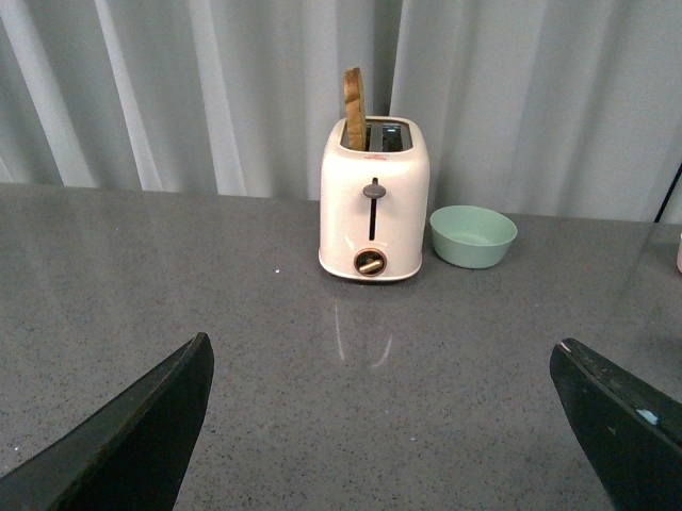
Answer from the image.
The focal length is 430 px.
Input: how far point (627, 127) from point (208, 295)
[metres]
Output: 0.661 m
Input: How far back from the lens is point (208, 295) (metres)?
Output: 0.527 m
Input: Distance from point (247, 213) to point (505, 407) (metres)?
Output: 0.515 m
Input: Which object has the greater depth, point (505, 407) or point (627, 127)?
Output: point (627, 127)
